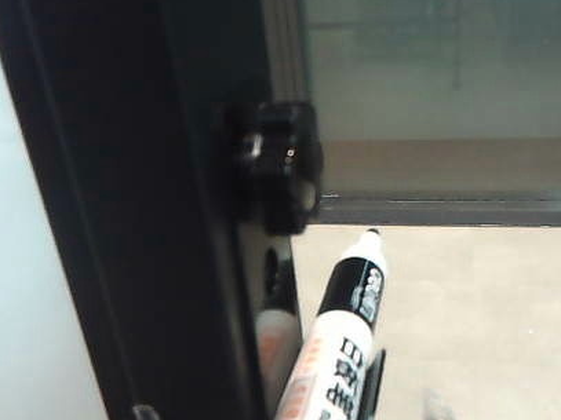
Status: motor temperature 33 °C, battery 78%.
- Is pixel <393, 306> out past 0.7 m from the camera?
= Yes
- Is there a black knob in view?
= Yes, there is a black knob in view.
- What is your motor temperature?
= My motor temperature is 33 °C.
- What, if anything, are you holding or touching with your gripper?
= I appear to be holding a black and white marker.
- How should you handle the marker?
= Grip its barrel gently, avoiding the tip.
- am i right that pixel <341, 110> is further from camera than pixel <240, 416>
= Yes
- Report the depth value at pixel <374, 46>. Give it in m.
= 1.66
